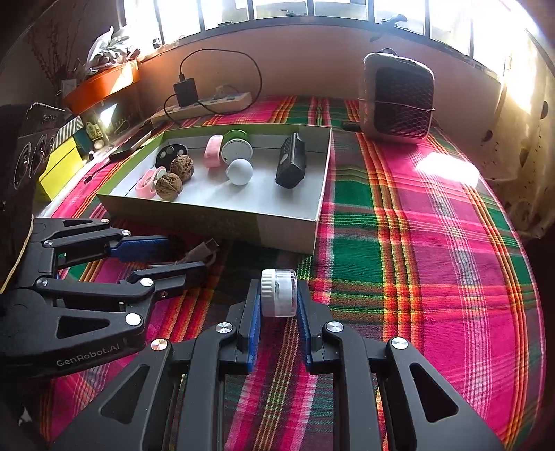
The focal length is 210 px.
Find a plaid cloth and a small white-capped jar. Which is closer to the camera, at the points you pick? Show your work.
Plaid cloth: pixel (416, 243), depth ≈ 14.8 cm
Small white-capped jar: pixel (278, 293), depth ≈ 10.4 cm
Depths: 10.4 < 14.8
Closer to the camera: small white-capped jar
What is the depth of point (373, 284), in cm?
13.0
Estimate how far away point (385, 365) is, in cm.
6.1
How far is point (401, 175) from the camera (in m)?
0.21
